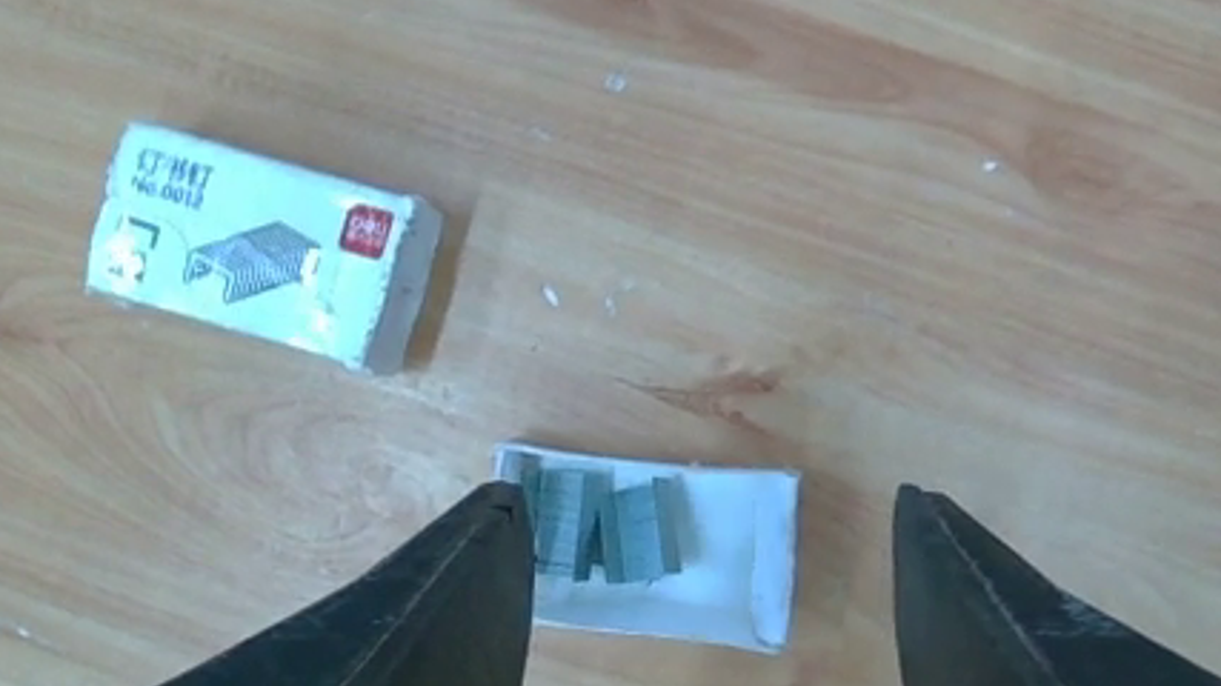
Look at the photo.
Question: Edge to edge, how wide is the small white printed box at (244, 241)?
Answer: 29 mm

Question: How long is it, the small white printed box at (244, 241)?
Answer: 56 mm

Question: I want to know how far the small white printed box at (244, 241) is from the camera.
Answer: 208 mm

